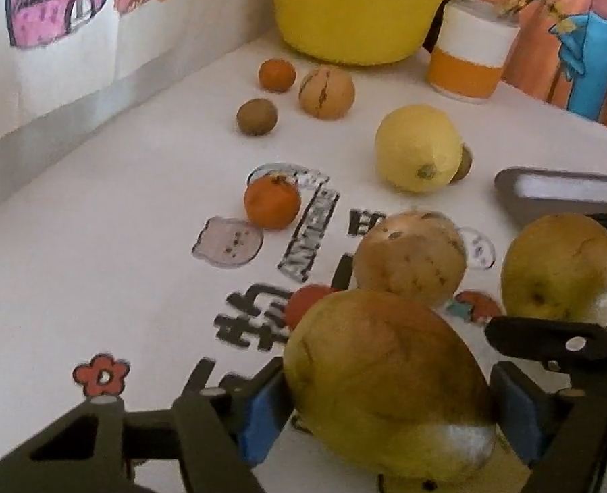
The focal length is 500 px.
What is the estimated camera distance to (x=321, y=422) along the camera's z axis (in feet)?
0.419

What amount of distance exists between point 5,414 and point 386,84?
445 millimetres

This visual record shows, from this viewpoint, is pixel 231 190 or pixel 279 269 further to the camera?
pixel 231 190

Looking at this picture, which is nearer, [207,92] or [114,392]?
[114,392]

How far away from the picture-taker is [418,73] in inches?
21.24

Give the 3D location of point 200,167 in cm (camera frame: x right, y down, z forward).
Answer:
(-6.3, -4.7, 29.8)

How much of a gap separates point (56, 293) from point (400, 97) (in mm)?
366

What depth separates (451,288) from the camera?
7.88 inches

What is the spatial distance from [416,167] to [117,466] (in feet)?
0.816

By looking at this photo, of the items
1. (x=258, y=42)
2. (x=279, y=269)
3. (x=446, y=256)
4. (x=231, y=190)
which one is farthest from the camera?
(x=258, y=42)

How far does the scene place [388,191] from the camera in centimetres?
31.2

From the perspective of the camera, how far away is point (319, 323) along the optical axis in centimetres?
13.2

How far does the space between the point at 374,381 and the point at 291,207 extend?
146 mm

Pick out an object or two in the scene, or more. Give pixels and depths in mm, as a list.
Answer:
- printed bench (50, 292): 197 mm

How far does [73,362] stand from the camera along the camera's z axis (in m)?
0.173

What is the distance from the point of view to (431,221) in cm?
20.7

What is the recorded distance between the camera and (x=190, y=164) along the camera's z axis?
0.985 feet

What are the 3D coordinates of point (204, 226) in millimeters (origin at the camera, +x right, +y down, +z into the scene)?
(-51, -10, 253)
